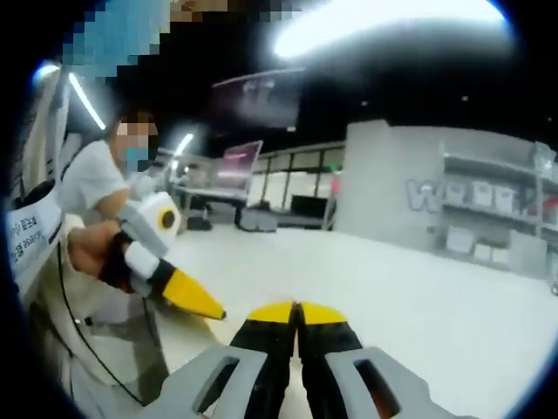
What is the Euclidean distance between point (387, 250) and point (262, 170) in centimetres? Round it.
535 cm
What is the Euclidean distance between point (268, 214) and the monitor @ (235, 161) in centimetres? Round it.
175 cm
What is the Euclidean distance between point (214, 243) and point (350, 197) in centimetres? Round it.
280 cm
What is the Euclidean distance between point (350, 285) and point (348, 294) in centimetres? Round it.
5 cm
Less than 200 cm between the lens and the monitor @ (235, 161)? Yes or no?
Yes
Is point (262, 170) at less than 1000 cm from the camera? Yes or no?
Yes
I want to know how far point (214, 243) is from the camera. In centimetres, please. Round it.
42 cm
